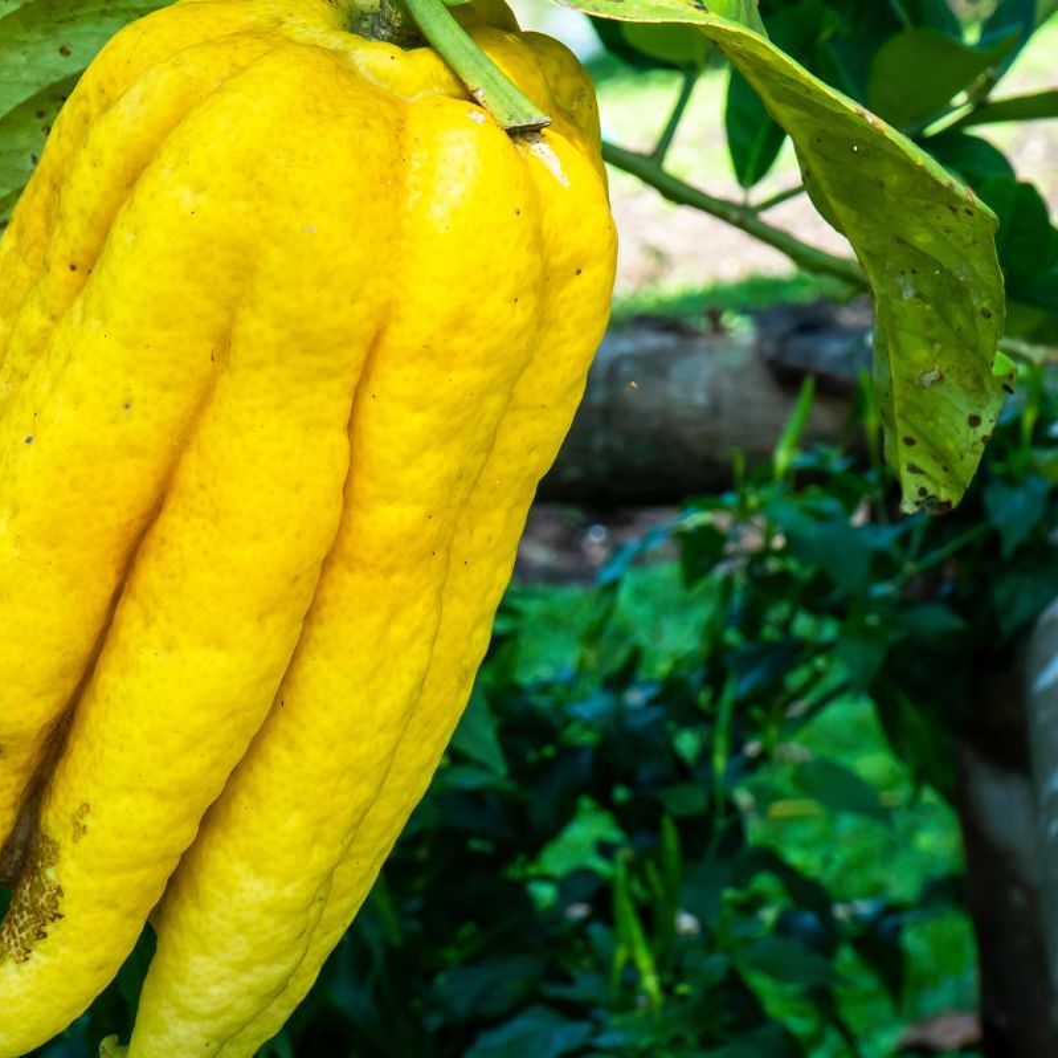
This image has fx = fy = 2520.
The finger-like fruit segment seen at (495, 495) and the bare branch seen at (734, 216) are 18 centimeters apart.
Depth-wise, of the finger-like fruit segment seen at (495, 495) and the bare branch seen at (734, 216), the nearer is the finger-like fruit segment.
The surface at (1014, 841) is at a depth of 75 centimeters.
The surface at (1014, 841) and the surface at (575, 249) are 41 centimeters apart.
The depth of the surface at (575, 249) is 40 centimeters.
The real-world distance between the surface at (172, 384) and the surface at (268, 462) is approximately 2 centimeters.
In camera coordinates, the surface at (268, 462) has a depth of 39 centimeters.
